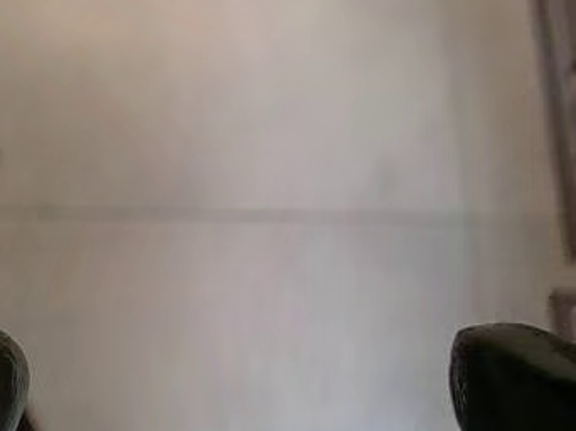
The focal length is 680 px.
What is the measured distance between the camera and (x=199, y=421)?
60.2cm

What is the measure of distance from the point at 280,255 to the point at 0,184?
0.275m

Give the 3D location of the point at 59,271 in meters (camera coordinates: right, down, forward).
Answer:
(-0.212, 0.052, 0.610)

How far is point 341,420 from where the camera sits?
635 millimetres

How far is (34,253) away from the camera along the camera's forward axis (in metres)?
0.610

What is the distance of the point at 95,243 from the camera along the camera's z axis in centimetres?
62.3

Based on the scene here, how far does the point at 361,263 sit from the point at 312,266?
5.0 centimetres

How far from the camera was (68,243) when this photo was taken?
61.8cm

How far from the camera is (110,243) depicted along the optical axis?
626 millimetres

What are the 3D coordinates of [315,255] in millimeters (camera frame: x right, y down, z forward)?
(25, 40, 669)

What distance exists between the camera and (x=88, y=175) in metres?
0.640

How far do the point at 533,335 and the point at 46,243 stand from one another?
58.2 cm

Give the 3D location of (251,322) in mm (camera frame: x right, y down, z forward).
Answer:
(-35, 101, 637)

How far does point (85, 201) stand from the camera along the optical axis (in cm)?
63.2

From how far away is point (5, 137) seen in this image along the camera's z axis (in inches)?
25.04
